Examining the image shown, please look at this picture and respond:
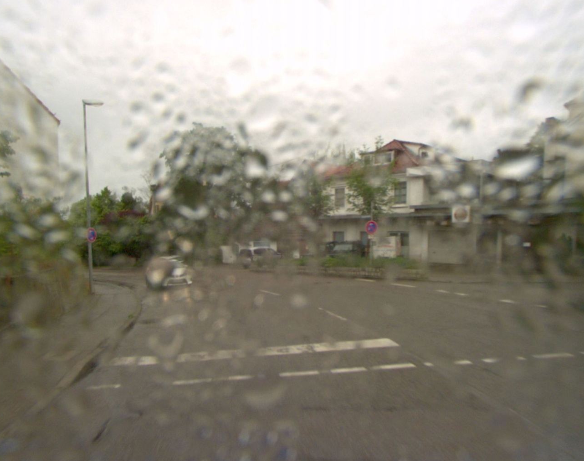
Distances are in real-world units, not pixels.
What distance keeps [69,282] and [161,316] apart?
10.5 feet

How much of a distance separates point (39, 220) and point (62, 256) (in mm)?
1308

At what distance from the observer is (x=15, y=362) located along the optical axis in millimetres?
5965

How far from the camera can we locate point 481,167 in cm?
2715

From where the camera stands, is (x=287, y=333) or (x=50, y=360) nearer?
(x=50, y=360)

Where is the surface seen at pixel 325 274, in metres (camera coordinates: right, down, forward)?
(1.67, 2.34, 21.67)

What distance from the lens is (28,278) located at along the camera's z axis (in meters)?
9.08

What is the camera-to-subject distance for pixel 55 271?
35.9 ft

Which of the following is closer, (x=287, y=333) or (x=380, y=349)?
(x=380, y=349)

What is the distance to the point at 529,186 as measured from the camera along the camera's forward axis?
34.9 m

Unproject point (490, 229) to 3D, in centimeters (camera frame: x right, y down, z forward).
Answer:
(1173, -1, 2592)

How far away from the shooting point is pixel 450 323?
945 cm

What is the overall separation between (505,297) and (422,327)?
644 cm

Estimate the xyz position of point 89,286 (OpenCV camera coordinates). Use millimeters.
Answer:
(-8929, 2425, 17370)

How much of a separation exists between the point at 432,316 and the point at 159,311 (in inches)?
327

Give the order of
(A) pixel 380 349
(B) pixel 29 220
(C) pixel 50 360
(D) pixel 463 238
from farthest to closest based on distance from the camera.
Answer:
(D) pixel 463 238 → (B) pixel 29 220 → (A) pixel 380 349 → (C) pixel 50 360

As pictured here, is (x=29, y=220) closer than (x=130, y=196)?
Yes

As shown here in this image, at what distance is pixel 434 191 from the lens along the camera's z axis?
3048 centimetres

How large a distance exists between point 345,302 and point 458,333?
5.75 meters

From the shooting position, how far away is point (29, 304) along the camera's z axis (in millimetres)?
8554

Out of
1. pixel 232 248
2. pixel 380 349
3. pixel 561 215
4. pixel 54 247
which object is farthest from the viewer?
pixel 232 248

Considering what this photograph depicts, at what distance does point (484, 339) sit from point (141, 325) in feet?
26.2

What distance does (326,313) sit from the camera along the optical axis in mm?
11764
